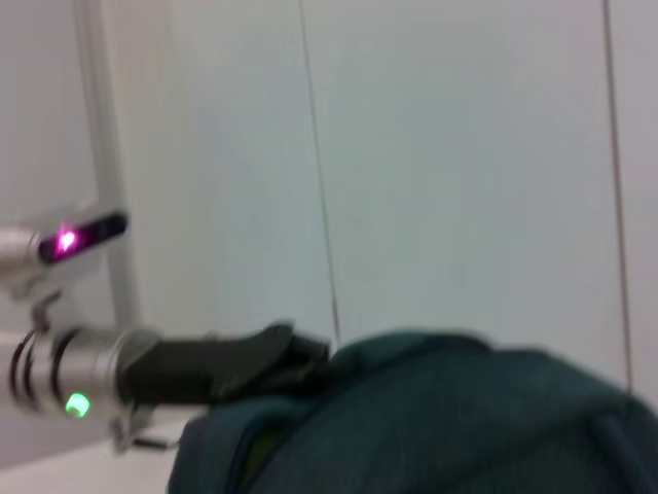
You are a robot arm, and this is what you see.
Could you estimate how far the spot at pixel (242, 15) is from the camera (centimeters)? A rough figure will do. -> 76 cm.
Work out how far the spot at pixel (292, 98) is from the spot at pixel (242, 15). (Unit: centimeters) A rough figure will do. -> 14 cm.
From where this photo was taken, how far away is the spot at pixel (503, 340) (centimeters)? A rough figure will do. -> 55 cm.
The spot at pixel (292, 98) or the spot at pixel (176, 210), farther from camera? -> The spot at pixel (176, 210).
